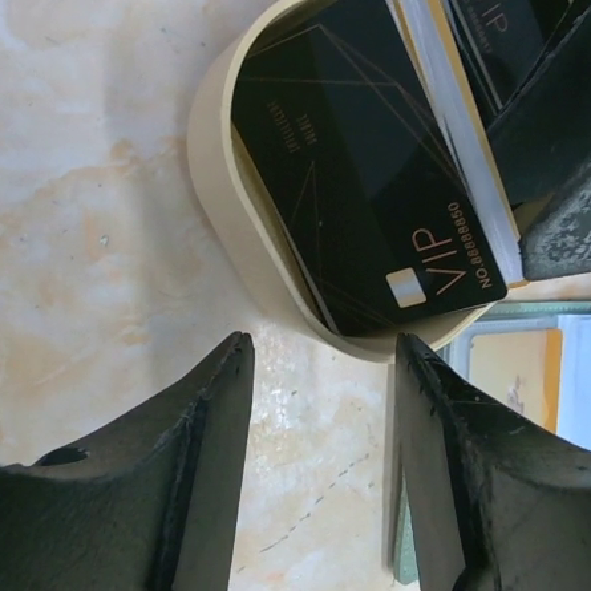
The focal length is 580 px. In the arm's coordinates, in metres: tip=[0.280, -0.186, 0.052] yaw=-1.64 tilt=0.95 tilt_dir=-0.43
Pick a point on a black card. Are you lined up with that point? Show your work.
Black card: at (331, 110)
Going straight down, the gripper lands at: (323, 348)
Error right in the picture ≈ 0.005 m
Error up in the picture ≈ 0.063 m
Picture right, in the arm's axes = (cos(yaw), sin(yaw)) = (cos(-1.64), sin(-1.64)) = (-0.069, -0.998)
Picture up, in the arm's axes = (-sin(yaw), cos(yaw)) = (0.998, -0.069)
Move = error right × picture right + error up × picture up = 0.005 × (-0.069, -0.998) + 0.063 × (0.998, -0.069) = (0.063, -0.009) m
Target = tip + move = (0.280, -0.186) + (0.063, -0.009) = (0.343, -0.195) m
Distance to move = √(0.063² + (-0.009)²) = 0.064 m
Lined up (within 0.02 m)? 0.064 ≥ 0.02, so no
